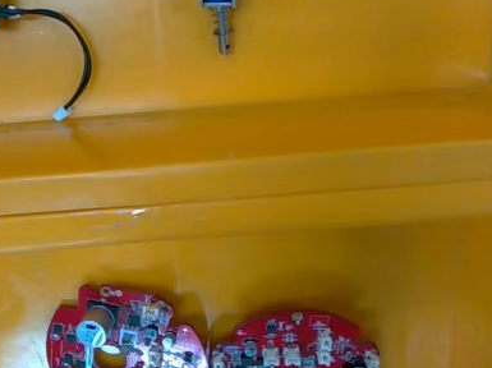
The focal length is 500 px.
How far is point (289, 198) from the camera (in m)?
0.18
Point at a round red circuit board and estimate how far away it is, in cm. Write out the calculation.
Pixel: (266, 353)
Endpoints: (211, 363), (378, 363)
Size in pixels = 378 - 211 = 167 px
Physical size ≈ 8.9 cm
Depth = focal length * physical size / size in pixels = 500 * 8.9 / 167 = 26.6 cm
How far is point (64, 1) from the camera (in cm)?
22.4
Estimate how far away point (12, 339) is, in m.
0.28
